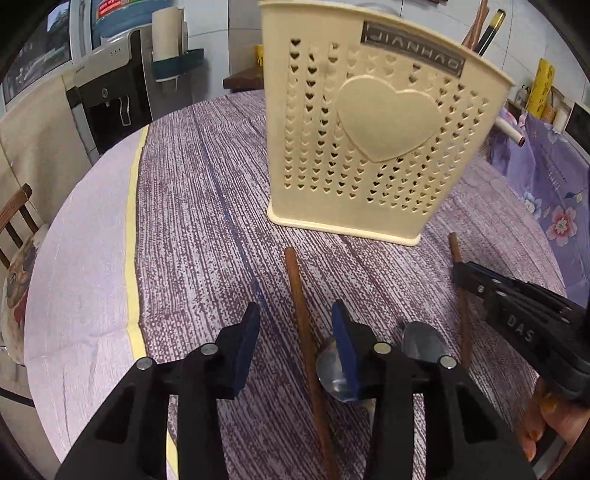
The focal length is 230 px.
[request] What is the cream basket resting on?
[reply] It is resting on the table covered with a purple-grey cloth.
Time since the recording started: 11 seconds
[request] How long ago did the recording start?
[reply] The recording started 11 seconds ago.
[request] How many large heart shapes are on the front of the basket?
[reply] There is one large heart shape on the front of the basket.
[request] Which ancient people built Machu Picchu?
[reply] The Inca
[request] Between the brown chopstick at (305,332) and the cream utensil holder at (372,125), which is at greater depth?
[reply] The brown chopstick.
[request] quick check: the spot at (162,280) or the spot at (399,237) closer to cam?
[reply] The spot at (162,280).
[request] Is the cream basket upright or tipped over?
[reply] The cream basket is standing upright.
